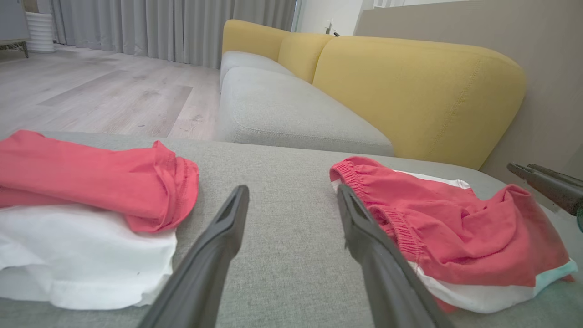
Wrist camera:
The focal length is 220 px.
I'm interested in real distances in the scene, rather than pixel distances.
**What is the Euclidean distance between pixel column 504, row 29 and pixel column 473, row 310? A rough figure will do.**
roughly 1.06 m

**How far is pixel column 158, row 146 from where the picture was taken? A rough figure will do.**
Looks like 0.23 m.

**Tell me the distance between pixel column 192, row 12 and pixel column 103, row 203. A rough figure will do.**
About 3.59 m, straight-line.

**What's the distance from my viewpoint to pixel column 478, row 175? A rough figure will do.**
0.54 m from the camera.

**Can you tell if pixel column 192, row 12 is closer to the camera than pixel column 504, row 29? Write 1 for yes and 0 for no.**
0

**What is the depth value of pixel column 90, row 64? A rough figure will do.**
It's about 2.04 m away.

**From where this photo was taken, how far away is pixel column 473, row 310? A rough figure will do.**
Somewhere near 0.18 m.

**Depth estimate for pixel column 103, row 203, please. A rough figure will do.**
That's 0.16 m.

